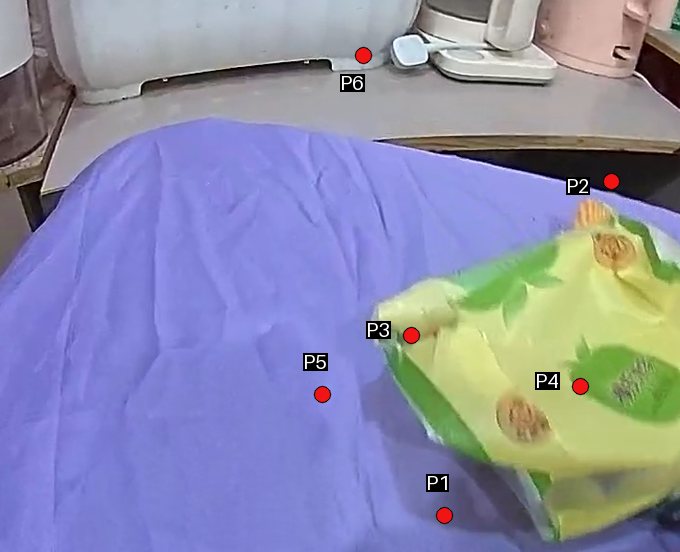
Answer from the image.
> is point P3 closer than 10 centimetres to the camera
No.
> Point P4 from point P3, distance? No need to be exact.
6 centimetres.
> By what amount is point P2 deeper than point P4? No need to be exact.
44 centimetres.
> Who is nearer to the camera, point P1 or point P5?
Point P1.
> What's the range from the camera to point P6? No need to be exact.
59 centimetres.
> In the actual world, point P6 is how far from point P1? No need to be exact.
50 centimetres.
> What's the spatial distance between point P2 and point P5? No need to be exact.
50 centimetres.
